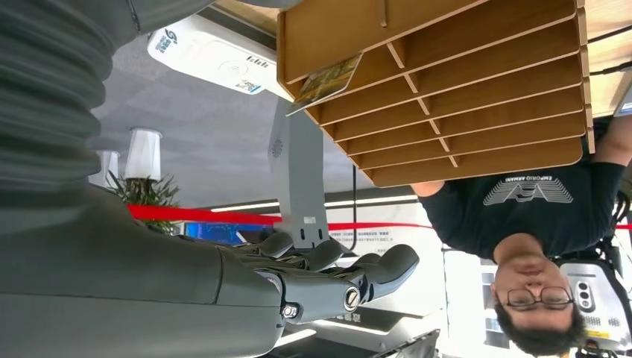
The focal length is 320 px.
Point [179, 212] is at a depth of 131 centimetres.
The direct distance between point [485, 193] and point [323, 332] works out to 539 centimetres.
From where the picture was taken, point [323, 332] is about 554 centimetres away.
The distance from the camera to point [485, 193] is 80 centimetres.
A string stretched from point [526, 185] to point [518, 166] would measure 61 centimetres.
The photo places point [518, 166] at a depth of 28 centimetres.
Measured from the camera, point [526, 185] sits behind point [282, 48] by 51 centimetres.
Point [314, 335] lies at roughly 551 centimetres from the camera.
